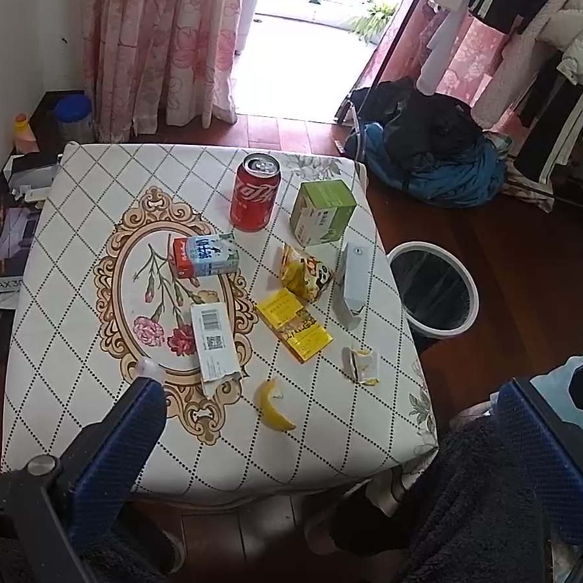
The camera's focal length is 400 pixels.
In a Ken Burns effect going from the yellow peel to the blue-lidded jar, does the view drift right or left?
Answer: Left.
If the image were flipped top-to-bottom, would the blue-lidded jar lie to the right or left of the yellow peel?
Answer: Left.
After a quarter turn clockwise of the image, which of the blue-lidded jar or the yellow peel lies closer to the left edge?
Answer: The yellow peel.
With y growing downward, would a filter keeping objects whose y is greater than the y of the yellow peel keep the blue-lidded jar?
Answer: No.
